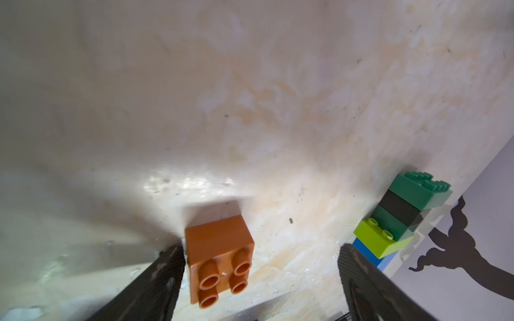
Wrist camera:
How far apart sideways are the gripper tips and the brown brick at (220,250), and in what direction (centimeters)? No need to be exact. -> 2 left
